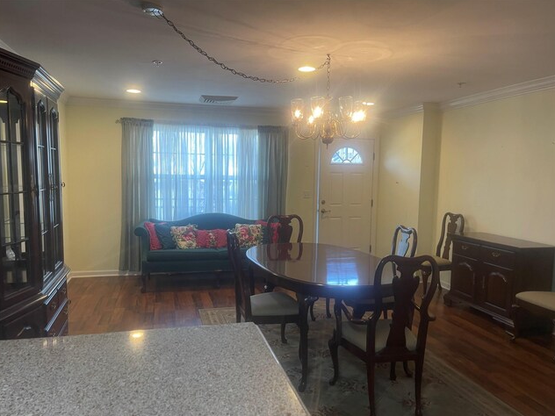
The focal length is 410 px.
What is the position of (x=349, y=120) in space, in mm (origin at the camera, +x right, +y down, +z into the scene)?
(603, -736, 3451)

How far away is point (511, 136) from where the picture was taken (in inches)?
170

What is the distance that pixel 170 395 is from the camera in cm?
99

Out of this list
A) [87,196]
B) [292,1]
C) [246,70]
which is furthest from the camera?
[87,196]

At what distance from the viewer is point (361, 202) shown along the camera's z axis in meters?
6.47

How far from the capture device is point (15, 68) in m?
2.07

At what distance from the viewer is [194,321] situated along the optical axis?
13.1 feet

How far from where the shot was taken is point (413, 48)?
2.91 meters

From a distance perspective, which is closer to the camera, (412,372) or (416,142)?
(412,372)

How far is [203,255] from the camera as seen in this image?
5.10 meters

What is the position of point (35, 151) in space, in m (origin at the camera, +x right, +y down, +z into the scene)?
(-1.39, -0.32, 2.34)

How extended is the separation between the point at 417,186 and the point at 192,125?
3.18m

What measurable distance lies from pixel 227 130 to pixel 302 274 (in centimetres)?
348

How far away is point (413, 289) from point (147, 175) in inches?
166

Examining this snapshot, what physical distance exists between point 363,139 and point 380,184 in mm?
750

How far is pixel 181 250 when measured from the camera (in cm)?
508

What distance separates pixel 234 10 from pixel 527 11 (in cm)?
162

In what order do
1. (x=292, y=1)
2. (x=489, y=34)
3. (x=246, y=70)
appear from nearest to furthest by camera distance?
1. (x=292, y=1)
2. (x=489, y=34)
3. (x=246, y=70)

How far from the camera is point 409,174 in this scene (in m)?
5.68

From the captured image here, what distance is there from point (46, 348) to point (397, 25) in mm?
2408

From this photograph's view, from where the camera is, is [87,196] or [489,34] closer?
[489,34]

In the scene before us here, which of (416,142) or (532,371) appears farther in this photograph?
(416,142)

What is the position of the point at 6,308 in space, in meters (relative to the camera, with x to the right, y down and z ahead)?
(-1.37, 0.51, 2.06)
